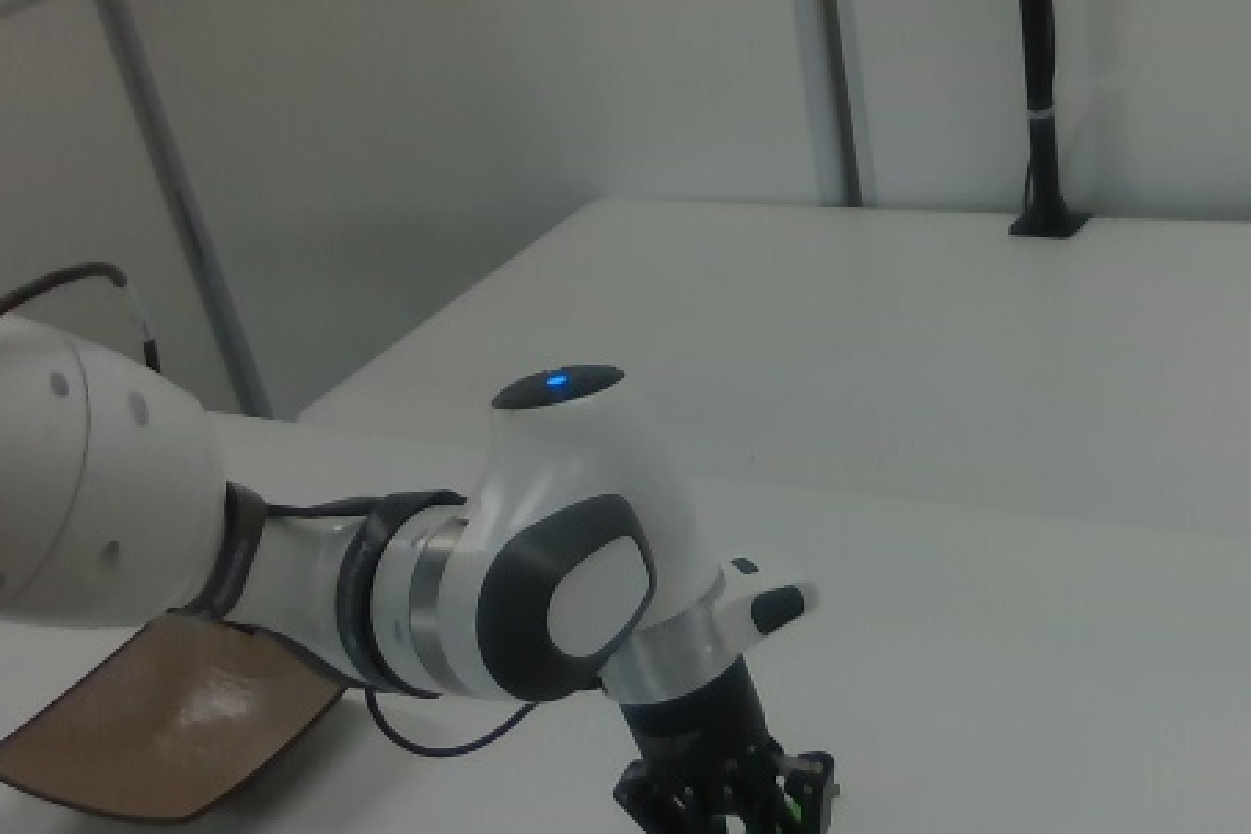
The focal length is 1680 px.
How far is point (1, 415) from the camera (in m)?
0.562
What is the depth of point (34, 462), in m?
0.570
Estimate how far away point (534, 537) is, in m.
0.786
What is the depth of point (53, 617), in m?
0.608
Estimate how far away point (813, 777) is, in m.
0.942
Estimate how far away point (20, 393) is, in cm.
56.9
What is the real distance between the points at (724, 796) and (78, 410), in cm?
46.0
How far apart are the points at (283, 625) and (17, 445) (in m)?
0.260
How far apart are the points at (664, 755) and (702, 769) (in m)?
0.023
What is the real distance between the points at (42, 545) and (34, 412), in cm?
4.6
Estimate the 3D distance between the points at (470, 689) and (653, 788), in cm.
21.3
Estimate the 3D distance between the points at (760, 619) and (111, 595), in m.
0.377
